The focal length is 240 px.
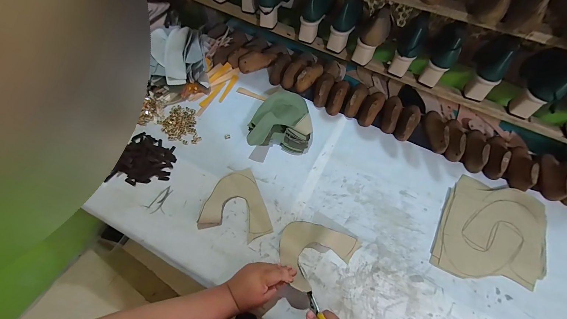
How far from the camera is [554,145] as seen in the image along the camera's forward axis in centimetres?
81.6

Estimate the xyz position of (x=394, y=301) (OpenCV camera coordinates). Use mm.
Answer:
(235, 300, 512)

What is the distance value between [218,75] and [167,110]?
200 millimetres

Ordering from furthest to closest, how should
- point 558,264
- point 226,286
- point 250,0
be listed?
point 250,0, point 558,264, point 226,286

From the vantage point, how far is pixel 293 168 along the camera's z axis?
66.3 cm

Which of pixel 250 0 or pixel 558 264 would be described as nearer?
pixel 558 264

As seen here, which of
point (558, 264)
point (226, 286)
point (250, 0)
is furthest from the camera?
point (250, 0)

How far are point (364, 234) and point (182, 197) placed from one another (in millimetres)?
460

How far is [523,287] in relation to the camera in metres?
0.52

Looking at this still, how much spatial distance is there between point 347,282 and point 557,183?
584mm

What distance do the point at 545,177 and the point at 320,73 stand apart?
670 mm

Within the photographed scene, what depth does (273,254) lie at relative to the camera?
1.827 ft

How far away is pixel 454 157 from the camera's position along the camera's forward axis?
2.125ft

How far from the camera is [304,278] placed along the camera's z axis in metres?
0.51

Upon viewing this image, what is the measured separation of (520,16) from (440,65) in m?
0.17

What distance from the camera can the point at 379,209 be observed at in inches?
23.93

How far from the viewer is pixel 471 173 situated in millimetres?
648

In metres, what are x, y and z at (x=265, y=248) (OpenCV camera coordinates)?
(-0.042, 0.206, 0.565)

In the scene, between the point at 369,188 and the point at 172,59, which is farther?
the point at 172,59

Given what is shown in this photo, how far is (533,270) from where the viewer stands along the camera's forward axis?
531 millimetres

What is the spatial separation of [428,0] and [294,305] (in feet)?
2.26

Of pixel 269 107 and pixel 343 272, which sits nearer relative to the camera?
pixel 343 272

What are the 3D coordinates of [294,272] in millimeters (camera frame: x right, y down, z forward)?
(23, 243, 522)
